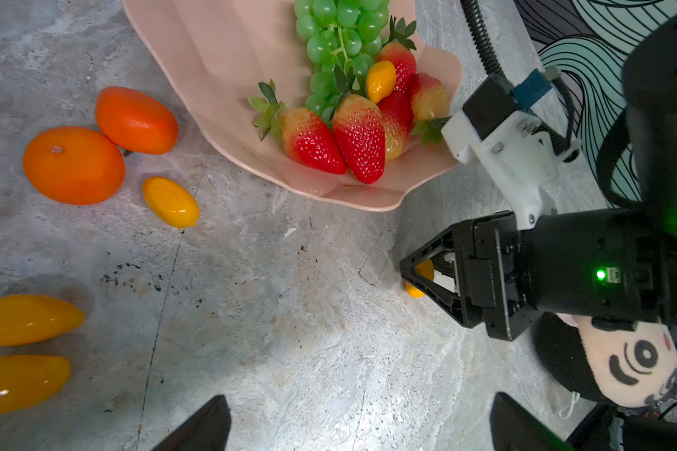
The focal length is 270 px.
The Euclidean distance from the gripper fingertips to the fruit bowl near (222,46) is 25.3 cm.
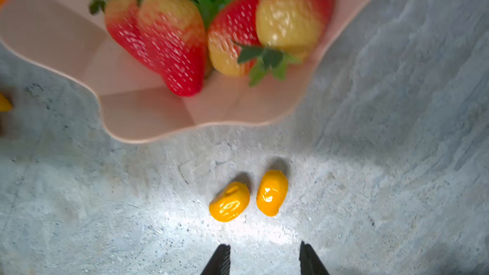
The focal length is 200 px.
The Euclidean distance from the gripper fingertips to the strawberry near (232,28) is 12.2 cm.
